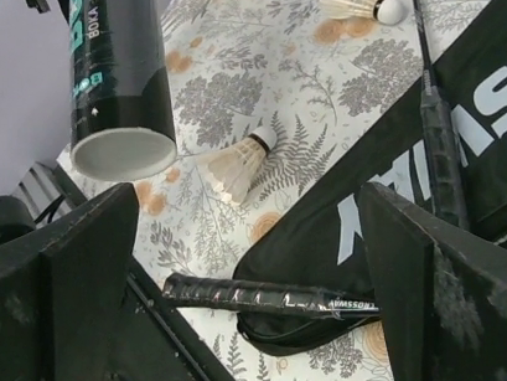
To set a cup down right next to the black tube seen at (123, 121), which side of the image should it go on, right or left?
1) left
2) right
1)
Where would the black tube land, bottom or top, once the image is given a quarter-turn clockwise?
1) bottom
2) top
2)
